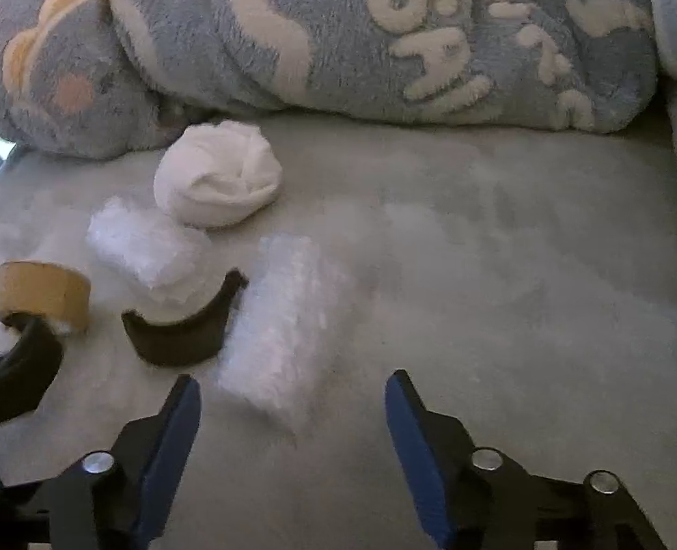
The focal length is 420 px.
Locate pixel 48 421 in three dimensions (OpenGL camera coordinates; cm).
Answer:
(-11.8, -6.2, -13.5)

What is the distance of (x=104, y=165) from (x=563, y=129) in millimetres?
291

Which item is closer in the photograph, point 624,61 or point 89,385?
point 89,385

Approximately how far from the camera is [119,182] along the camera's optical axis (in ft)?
0.75

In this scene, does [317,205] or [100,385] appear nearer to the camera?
[100,385]

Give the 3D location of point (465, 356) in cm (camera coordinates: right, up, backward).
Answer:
(4.5, -2.8, -14.0)

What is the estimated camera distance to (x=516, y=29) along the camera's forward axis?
0.19 metres

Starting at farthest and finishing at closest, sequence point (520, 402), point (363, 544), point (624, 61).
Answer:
point (624, 61), point (520, 402), point (363, 544)

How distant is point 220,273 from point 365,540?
0.12 meters

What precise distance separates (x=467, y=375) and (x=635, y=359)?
68 millimetres

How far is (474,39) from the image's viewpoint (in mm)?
186

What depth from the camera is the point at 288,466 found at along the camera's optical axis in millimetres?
124

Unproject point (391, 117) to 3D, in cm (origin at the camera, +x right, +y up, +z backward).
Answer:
(3.0, 8.5, -21.5)

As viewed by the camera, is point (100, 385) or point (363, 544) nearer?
point (363, 544)

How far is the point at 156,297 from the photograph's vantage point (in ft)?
0.52

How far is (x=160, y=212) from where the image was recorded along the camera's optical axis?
0.18 metres

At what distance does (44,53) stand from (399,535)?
0.912 feet

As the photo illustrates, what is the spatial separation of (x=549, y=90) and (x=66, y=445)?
0.945 ft

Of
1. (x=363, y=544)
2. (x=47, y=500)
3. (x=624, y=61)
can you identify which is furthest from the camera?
(x=624, y=61)

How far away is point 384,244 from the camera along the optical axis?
17.7cm

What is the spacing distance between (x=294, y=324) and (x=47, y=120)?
20.5cm

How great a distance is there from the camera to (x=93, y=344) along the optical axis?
6.25 inches

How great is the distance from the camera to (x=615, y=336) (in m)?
0.13
